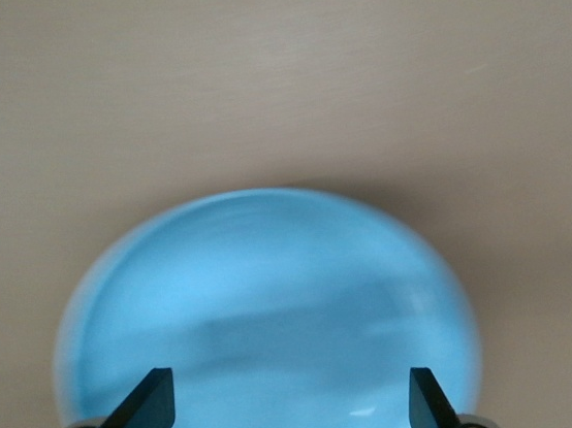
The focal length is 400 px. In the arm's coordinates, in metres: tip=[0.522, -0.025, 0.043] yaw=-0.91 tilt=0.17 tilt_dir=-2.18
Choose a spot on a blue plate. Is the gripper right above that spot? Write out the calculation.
Blue plate: at (290, 305)
Where the gripper would land: (293, 321)
Gap right in the image ≈ -0.002 m
Gap up in the image ≈ 0.009 m
Image right, in the arm's axes = (cos(yaw), sin(yaw)) = (cos(-0.91), sin(-0.91)) = (0.614, -0.790)
Image up, in the arm's axes = (-sin(yaw), cos(yaw)) = (0.790, 0.614)
Move = gap right × image right + gap up × image up = -0.002 × (0.614, -0.790) + 0.009 × (0.790, 0.614) = (0.006, 0.007) m
Target = tip + move = (0.522, -0.025) + (0.006, 0.007) = (0.528, -0.018) m
Length of the move = √(0.006² + 0.007²) = 0.009 m
Lined up (within 0.02 m)? 0.009 < 0.02, so yes
